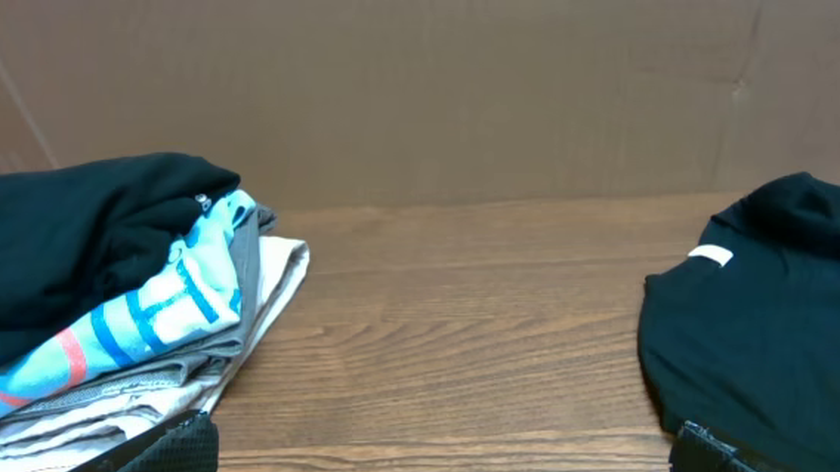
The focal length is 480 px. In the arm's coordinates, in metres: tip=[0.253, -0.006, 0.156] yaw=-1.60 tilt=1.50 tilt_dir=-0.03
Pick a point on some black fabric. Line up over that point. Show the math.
Black fabric: pixel (80, 224)
Spot straight below the gripper: below the image
Gap right in the image ≈ -0.246 m
Gap up in the image ≈ 0.224 m
Image right, in the arm's axes = (cos(yaw), sin(yaw)) = (cos(-1.60), sin(-1.60)) = (-0.029, -1.000)
Image up, in the arm's axes = (-sin(yaw), cos(yaw)) = (1.000, -0.029)
Move = gap right × image right + gap up × image up = -0.246 × (-0.029, -1.000) + 0.224 × (1.000, -0.029) = (0.231, 0.240) m
New position = tip + move = (0.253, -0.006) + (0.231, 0.240) = (0.484, 0.234) m
Distance to move = √(0.231² + 0.240²) = 0.333 m
Lined up before moving (within 0.02 m)? 0.333 ≥ 0.02, so no
